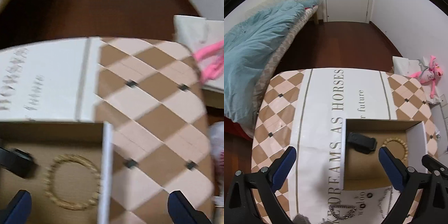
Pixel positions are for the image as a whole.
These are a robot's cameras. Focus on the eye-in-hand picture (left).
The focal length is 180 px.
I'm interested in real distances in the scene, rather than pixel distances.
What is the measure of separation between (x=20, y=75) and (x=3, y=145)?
13.2 cm

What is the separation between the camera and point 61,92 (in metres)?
0.265

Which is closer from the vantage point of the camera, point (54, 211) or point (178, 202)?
point (178, 202)

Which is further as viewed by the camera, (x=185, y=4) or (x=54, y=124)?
(x=185, y=4)

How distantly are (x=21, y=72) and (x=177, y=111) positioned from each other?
27.0 centimetres

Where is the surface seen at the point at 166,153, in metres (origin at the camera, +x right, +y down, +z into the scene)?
(0.072, 0.052, 0.221)

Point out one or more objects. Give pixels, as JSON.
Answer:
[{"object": "bracelet", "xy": [47, 183]}]

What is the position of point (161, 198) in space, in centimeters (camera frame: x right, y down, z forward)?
(6.4, 10.5, 19.6)

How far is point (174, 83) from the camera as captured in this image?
26.7 centimetres

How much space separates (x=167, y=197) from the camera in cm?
19.6

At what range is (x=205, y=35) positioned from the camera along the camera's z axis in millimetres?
678

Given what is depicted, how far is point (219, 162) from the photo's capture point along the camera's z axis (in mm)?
511

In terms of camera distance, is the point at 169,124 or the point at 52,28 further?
the point at 52,28

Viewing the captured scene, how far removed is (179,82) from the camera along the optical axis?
26.9cm

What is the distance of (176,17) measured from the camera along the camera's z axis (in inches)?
28.97

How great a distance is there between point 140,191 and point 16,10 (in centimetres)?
164.8

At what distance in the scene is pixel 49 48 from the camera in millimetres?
310

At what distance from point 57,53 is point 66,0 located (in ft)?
3.987
